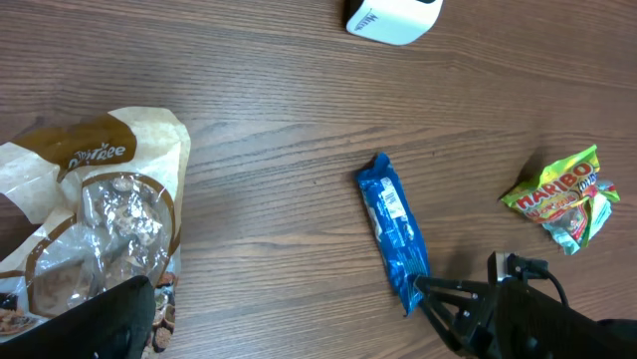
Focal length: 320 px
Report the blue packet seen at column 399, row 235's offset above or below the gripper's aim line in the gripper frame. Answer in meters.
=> 0.149 m down
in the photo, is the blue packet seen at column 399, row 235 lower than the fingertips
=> No
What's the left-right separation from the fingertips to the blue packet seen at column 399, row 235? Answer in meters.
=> 0.093 m right
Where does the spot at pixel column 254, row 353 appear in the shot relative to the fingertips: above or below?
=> Below
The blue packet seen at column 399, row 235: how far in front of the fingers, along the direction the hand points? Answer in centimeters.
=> About 23.7 cm
